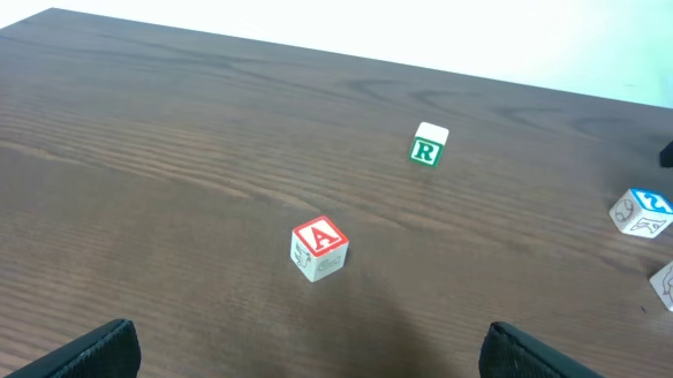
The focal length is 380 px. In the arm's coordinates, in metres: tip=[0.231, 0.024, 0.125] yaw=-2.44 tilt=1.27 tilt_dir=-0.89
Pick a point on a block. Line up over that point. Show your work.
Block: at (320, 242)
Where the gripper would land: below the picture
Offset right in the picture ≈ 0.019 m
Offset up in the picture ≈ 0.127 m
Picture right, in the arm's axes = (cos(yaw), sin(yaw)) = (cos(-2.44), sin(-2.44)) = (-0.764, -0.645)
Picture up, in the arm's axes = (-sin(yaw), cos(yaw)) = (0.645, -0.764)
Move = offset right × picture right + offset up × picture up = 0.019 × (-0.764, -0.645) + 0.127 × (0.645, -0.764) = (0.067, -0.109) m
New position = tip + move = (0.231, 0.024) + (0.067, -0.109) = (0.298, -0.085) m
Length of the move = √(0.067² + (-0.109)²) = 0.128 m
Already lined up (within 0.02 m)? 0.128 ≥ 0.02, so no
